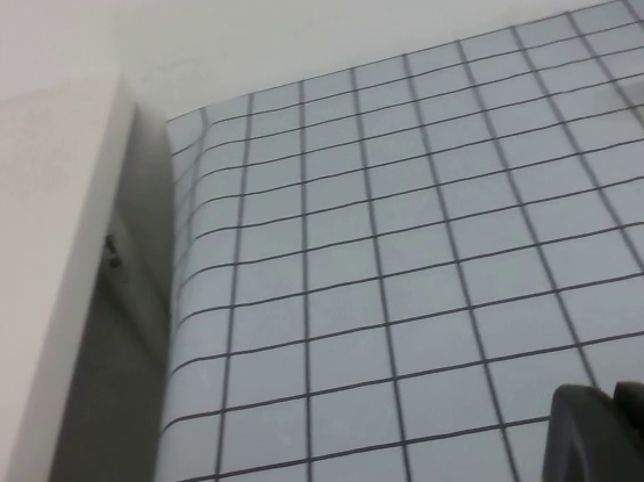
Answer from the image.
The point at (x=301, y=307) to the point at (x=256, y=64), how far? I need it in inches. around 11.8 inches
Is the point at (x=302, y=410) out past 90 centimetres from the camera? no
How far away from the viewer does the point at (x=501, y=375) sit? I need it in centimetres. around 35.8 centimetres
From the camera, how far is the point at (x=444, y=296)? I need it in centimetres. around 40.8 centimetres
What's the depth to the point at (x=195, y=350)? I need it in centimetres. around 42.0 centimetres
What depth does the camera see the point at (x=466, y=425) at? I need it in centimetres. around 34.1 centimetres
